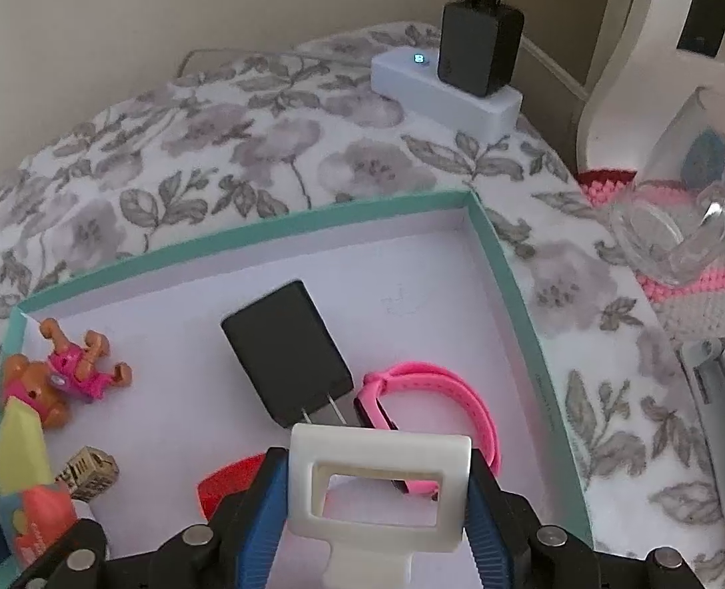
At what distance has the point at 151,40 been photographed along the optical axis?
0.346 metres

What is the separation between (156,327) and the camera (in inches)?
8.29

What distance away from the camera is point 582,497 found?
0.420 ft

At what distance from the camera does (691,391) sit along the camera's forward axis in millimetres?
173

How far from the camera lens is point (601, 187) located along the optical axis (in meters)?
0.257

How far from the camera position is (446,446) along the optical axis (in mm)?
102

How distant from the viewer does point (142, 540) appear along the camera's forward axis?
0.152 m

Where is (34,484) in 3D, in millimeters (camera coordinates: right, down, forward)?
(-122, 64, 103)

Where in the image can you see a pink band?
[428, 394]

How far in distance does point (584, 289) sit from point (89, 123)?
0.488m

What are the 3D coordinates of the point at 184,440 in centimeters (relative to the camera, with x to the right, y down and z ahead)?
(-8.7, 6.9, 17.7)

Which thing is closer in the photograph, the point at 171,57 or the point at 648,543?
the point at 648,543

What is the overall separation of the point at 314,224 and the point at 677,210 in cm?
21.2

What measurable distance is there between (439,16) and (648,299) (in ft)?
1.335

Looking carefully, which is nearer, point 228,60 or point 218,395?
point 218,395

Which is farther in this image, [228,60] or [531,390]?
[228,60]

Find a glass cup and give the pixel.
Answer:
(702, 212)

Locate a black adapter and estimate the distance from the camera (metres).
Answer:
(462, 72), 0.247 metres

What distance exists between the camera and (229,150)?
28.6cm

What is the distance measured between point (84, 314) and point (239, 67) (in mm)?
286
